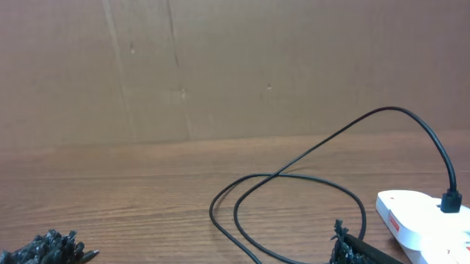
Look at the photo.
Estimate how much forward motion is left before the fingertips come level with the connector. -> 0.145 m
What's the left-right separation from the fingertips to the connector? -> right 0.239 m
